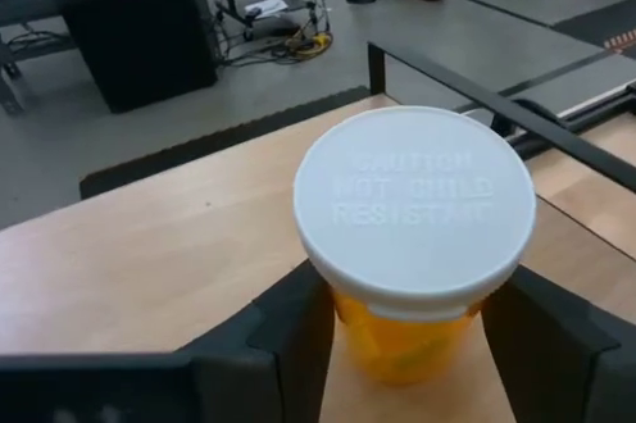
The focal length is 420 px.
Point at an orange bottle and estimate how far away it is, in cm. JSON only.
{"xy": [408, 240], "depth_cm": 7.0}
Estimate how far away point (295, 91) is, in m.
2.247
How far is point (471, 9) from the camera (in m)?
3.124
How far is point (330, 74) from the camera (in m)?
2.385
